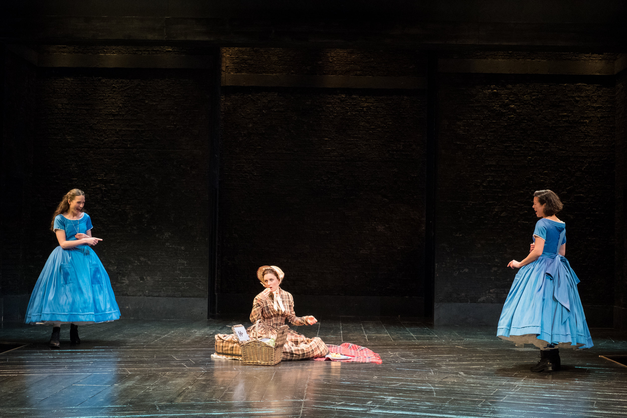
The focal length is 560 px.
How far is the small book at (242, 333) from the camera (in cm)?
495.7
